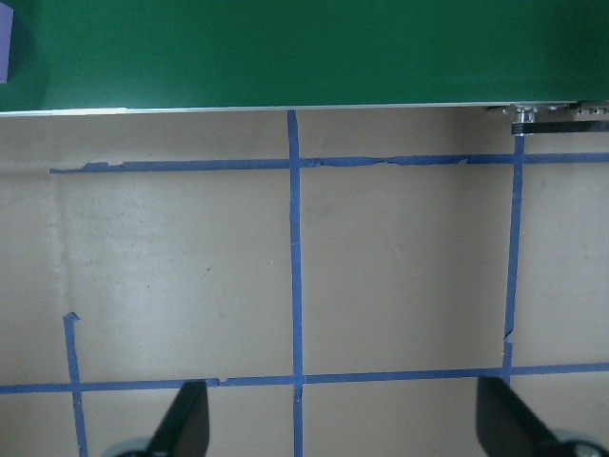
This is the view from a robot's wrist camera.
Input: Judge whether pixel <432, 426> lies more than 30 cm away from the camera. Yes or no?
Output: yes
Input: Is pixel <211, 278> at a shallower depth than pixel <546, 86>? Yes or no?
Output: no
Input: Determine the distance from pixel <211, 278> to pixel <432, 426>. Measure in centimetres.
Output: about 30.8 cm
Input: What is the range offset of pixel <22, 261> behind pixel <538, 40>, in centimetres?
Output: about 7.4 cm
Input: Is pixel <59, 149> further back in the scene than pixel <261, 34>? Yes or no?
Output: yes
